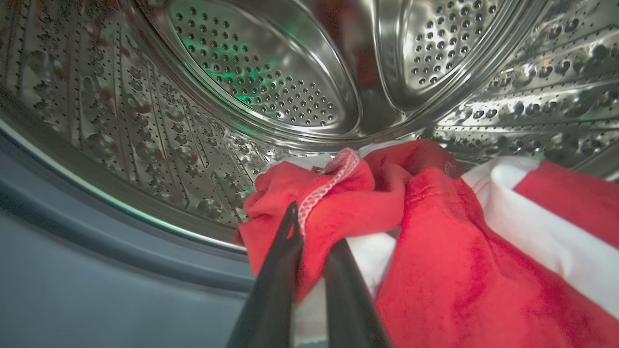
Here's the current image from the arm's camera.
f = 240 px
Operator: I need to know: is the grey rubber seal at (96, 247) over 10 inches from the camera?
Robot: no
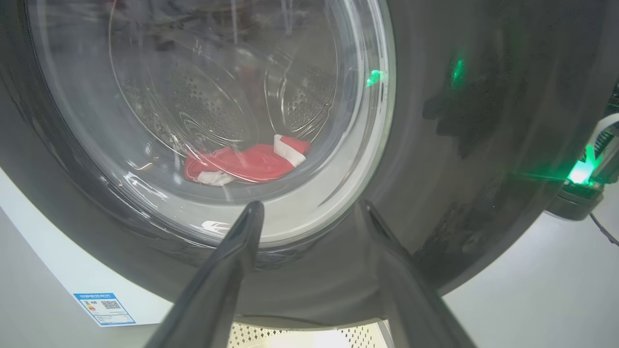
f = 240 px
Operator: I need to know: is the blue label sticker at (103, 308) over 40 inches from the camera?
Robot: no
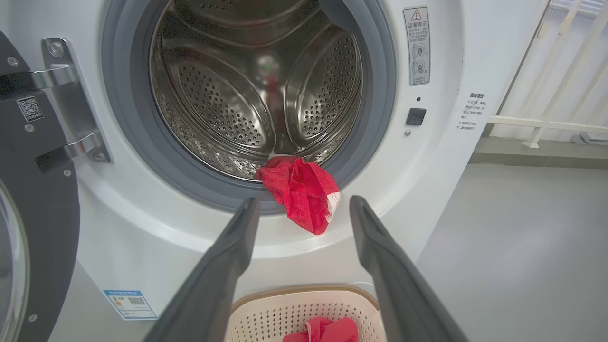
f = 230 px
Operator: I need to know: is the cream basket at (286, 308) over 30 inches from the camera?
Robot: no
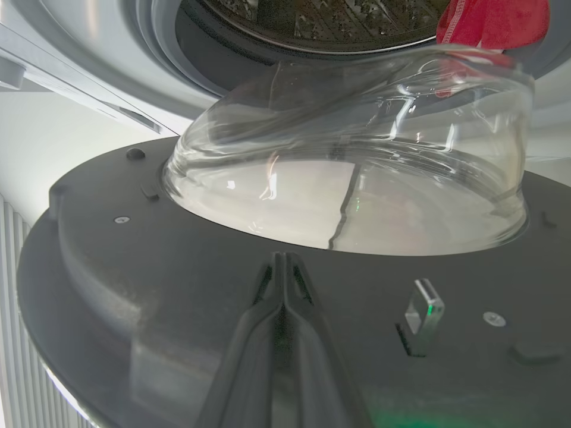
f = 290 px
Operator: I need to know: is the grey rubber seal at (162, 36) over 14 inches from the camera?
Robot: no
